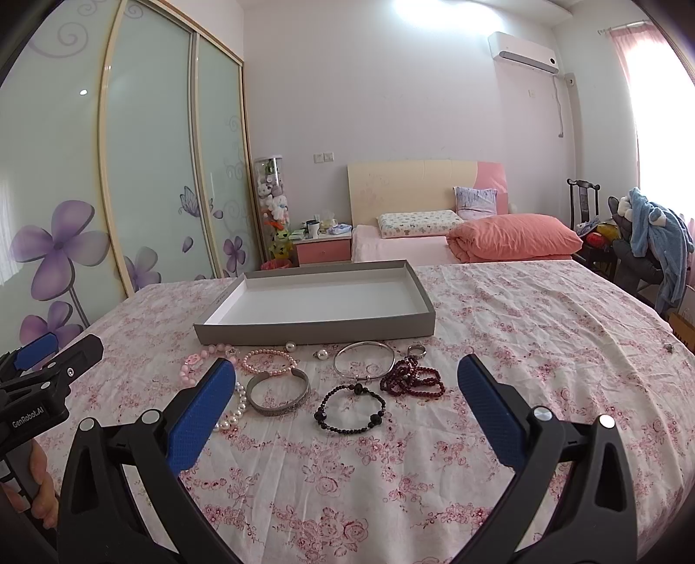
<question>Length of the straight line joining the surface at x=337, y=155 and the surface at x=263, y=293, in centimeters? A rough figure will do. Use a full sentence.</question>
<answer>The direct distance between the surface at x=337, y=155 and the surface at x=263, y=293 works out to 203 cm.</answer>
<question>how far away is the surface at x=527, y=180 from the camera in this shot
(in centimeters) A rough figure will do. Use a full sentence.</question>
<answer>Relative to the camera, the surface at x=527, y=180 sits at a depth of 212 cm.</answer>
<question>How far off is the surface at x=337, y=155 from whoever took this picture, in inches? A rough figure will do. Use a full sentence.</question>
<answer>The depth of the surface at x=337, y=155 is 85 in.</answer>
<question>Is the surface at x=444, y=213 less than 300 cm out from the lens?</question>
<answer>Yes.</answer>
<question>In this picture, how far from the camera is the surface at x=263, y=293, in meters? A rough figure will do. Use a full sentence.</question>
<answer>From the viewpoint of this photo, the surface at x=263, y=293 is 0.48 m away.</answer>
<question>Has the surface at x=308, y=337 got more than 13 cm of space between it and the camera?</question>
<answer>Yes.</answer>
